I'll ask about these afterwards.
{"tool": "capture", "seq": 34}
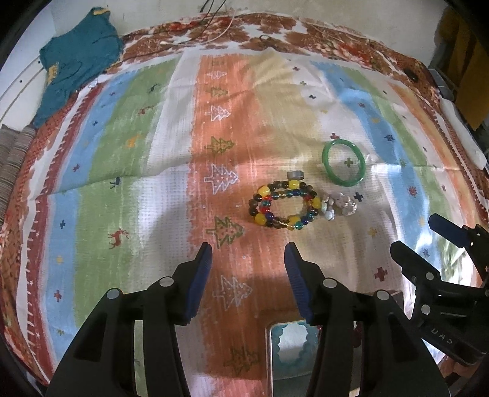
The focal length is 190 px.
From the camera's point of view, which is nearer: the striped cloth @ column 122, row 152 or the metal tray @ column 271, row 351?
metal tray
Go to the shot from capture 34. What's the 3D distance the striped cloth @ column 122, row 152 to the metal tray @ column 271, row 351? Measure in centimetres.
31.8
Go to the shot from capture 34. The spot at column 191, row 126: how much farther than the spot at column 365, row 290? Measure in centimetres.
8.7
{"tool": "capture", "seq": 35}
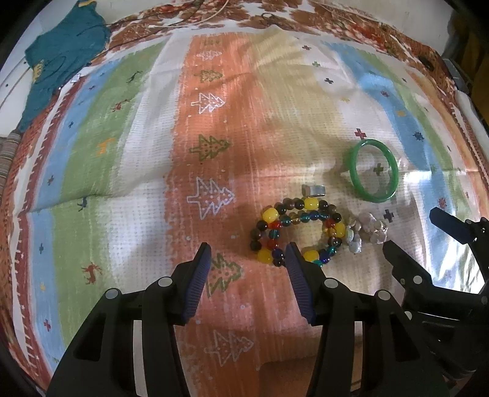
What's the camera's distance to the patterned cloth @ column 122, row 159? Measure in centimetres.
17.8
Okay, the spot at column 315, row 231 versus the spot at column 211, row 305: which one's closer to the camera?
spot at column 211, row 305
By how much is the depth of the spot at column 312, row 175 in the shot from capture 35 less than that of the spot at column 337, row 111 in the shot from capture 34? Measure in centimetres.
13.3
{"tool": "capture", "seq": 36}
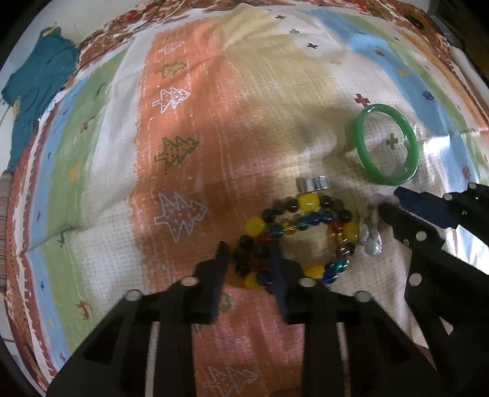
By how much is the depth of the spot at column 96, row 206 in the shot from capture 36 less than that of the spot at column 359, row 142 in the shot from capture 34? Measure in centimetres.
14.1
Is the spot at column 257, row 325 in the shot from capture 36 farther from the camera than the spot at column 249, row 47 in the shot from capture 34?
No
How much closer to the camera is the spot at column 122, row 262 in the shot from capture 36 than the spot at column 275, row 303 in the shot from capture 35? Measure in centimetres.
2.1
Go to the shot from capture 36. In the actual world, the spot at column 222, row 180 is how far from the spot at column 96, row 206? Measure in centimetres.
13.0
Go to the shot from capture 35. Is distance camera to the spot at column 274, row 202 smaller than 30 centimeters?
Yes
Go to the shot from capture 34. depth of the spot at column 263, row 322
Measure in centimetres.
17.0
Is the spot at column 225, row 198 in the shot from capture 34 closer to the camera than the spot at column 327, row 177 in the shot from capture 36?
No
